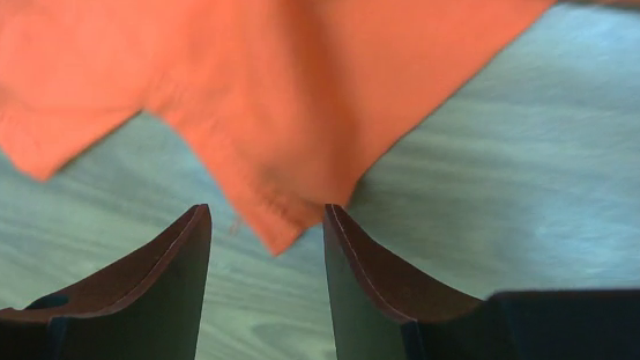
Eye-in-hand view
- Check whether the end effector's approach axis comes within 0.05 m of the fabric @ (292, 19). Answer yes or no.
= yes
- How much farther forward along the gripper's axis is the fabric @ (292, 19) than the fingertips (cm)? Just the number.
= 6.2
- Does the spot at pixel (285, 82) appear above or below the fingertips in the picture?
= above
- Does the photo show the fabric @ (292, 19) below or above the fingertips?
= above
